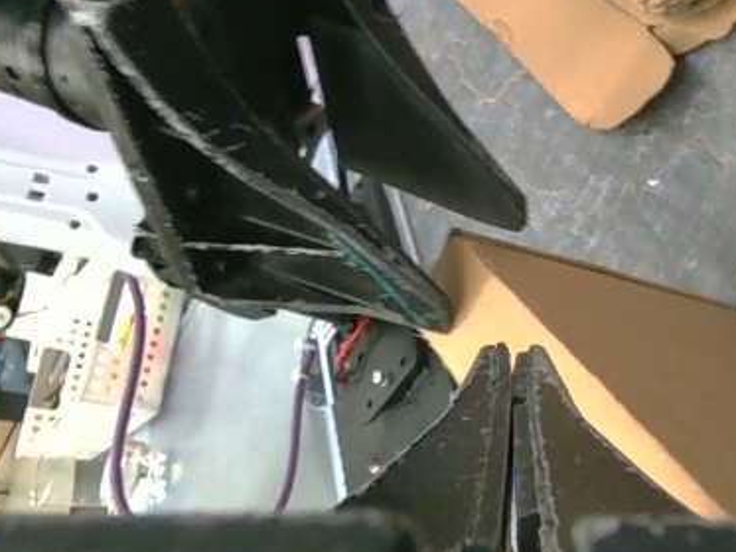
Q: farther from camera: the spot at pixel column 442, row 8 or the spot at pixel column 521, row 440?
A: I think the spot at pixel column 442, row 8.
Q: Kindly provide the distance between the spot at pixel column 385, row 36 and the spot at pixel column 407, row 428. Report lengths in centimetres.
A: About 29.2 cm, straight-line.
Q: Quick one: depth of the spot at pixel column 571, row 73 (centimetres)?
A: Looks like 45.2 cm.
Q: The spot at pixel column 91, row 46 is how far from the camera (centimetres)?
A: 21.4 cm, roughly.
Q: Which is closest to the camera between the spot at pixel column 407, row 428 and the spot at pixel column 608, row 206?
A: That's the spot at pixel column 608, row 206.
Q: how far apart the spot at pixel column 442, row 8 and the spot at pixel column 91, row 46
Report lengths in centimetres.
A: Somewhere around 46.4 cm.
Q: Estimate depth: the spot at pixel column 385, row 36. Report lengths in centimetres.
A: The depth is 26.2 cm.
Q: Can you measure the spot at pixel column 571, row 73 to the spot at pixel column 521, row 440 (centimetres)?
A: Looks like 38.7 cm.
